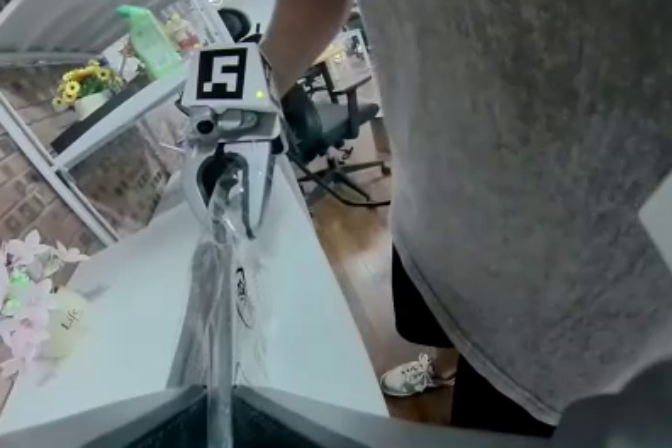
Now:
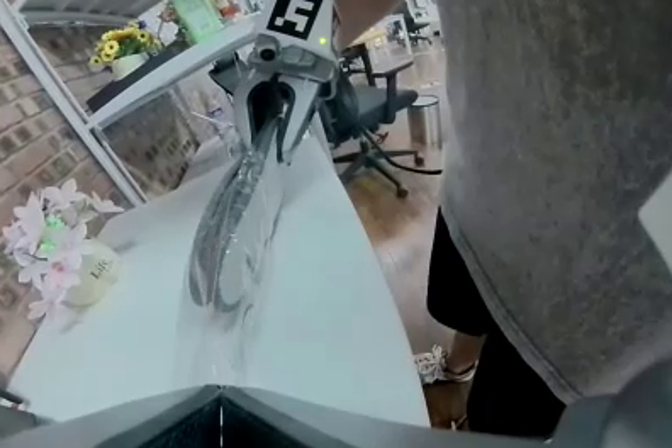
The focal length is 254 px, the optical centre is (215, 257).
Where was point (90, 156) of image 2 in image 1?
[58, 199]
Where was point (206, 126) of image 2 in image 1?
[176, 156]
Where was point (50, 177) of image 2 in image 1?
[17, 223]
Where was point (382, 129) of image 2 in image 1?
[347, 145]
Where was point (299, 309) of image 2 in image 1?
[268, 356]
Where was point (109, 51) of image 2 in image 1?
[70, 92]
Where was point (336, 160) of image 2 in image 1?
[305, 180]
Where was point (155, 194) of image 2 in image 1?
[127, 230]
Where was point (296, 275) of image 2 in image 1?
[263, 319]
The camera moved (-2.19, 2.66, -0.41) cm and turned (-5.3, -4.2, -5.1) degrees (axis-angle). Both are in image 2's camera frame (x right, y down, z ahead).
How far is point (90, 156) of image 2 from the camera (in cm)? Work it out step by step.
Same point in image 1: (58, 199)
Lens distortion: too large to triangulate
Estimated depth ≈ 71.5 cm
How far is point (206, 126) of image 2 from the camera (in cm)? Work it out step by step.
Same point in image 1: (176, 156)
Lens distortion: too large to triangulate
Estimated depth ≈ 154.0 cm
